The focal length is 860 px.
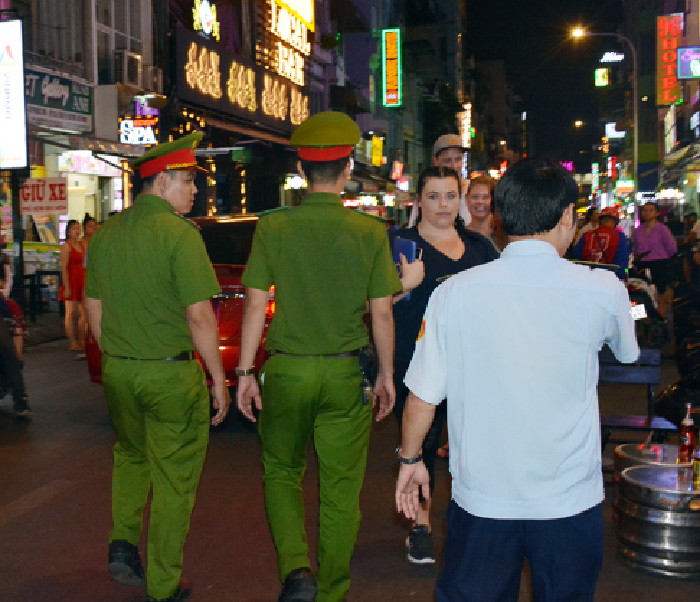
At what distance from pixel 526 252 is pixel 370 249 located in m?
1.31

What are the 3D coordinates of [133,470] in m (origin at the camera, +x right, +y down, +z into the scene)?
(-1.03, 0.81, 4.08)

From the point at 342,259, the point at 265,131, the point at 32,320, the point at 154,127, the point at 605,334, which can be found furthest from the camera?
the point at 265,131

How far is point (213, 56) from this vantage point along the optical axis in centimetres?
2026

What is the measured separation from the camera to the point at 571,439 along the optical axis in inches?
96.4

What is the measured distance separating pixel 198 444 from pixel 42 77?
1364 cm

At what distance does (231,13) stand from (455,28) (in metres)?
58.0

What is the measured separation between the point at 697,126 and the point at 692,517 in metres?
27.5

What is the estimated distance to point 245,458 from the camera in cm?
671

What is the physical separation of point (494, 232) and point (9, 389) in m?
5.00

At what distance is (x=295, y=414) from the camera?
3621mm

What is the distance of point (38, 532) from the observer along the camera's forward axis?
5.10 metres

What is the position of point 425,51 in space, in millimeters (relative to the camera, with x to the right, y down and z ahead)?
(4860, -16072, 54822)

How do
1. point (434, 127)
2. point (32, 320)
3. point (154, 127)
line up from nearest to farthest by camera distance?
point (32, 320) < point (154, 127) < point (434, 127)

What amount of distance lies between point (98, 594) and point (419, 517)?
169 centimetres

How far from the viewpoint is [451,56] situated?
77.0 meters

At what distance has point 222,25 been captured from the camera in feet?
78.3

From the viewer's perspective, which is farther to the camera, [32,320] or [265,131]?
[265,131]

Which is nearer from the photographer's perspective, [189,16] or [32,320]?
[32,320]

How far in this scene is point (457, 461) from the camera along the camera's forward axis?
256 centimetres

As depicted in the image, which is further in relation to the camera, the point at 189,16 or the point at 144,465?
the point at 189,16

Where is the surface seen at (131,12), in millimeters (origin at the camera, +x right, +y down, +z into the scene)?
(-5055, -6690, 19690)

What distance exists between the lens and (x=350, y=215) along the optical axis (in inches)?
145
